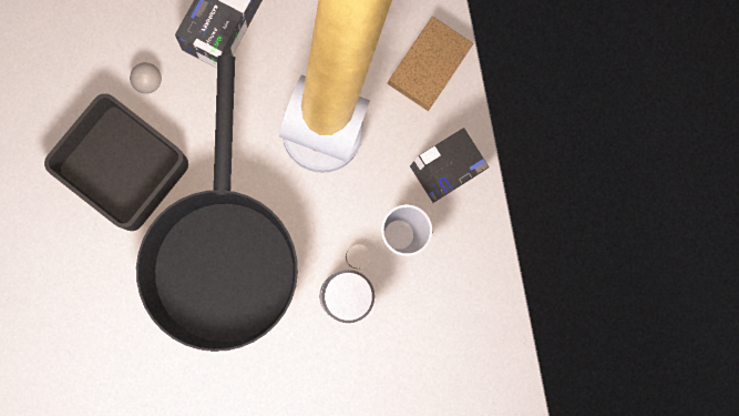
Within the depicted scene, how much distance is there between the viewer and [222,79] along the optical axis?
1.06 m

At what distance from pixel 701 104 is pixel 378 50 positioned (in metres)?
1.11

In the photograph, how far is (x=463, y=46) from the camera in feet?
3.98

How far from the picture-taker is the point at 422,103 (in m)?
1.21

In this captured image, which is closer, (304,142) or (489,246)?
(304,142)

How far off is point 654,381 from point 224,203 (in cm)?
121.3

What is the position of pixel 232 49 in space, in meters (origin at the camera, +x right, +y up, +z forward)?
(-0.189, 0.218, 1.185)

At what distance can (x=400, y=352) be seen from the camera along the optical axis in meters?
1.19

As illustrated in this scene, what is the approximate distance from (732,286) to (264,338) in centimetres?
127.4

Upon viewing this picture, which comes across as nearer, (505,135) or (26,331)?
(26,331)

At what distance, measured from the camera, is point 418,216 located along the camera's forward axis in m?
1.15

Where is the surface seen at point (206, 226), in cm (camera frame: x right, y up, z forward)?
(-22.3, -2.6, 118.0)

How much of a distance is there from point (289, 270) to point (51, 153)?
350mm

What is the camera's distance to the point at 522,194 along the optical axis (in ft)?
6.51

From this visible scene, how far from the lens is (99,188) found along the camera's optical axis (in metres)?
1.17

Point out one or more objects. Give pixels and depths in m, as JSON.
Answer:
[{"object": "bin", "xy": [116, 163], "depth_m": 1.179}, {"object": "box", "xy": [449, 165], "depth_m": 1.121}, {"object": "cap", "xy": [358, 256], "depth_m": 1.171}, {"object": "pot", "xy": [217, 255], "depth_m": 1.177}]

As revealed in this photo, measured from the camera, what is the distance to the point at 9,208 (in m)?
1.16

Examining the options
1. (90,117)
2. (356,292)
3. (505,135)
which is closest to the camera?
(356,292)
